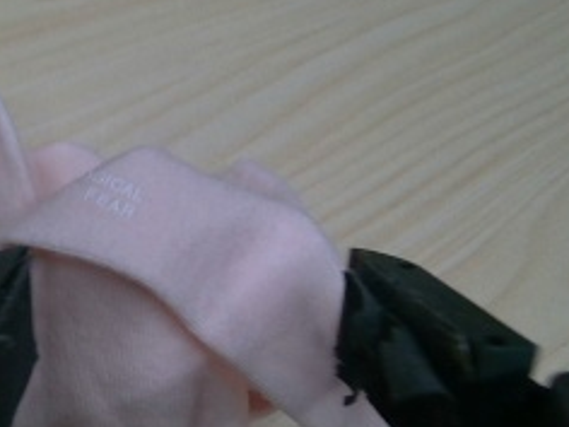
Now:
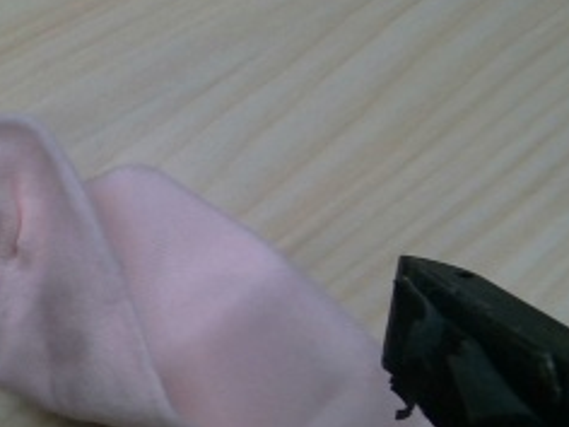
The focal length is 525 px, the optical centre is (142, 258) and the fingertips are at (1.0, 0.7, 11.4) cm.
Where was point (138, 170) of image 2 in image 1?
[74, 145]
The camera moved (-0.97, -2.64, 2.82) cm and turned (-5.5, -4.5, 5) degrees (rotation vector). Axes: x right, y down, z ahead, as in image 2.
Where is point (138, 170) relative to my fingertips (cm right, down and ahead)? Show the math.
Match in image 1: (74, 145)
Lens distortion: small
Corrected for the turn = (74, 145) rotated by (5.5, 4.5, -5) degrees = (102, 97)
Parallax in y = 97 - 170 = -73 px
Pixels from centre = 97 - 258 = -161 px
Depth = (focal length * move down - pixels from centre * move ahead) / parallax = (525 * (-2.64) - (-161) * 2.82) / (-73) = (-1386 - (-454.02)) / (-73) = -931.98 / (-73) = 12.8 cm
Right of the camera = (x - centre x) * depth / focal length = (138 - 142) * 12.8 / 525 = -0.1 cm
Down from the camera = (y - centre y) * depth / focal length = (170 - 258) * 12.8 / 525 = -2.1 cm
From the fingertips = (right, down, depth) - fingertips = (-0.1, -2.1, 12.8) - (1.0, 0.7, 11.4) = (-1.1, -2.8, 1.4) cm
Between the fingers? no
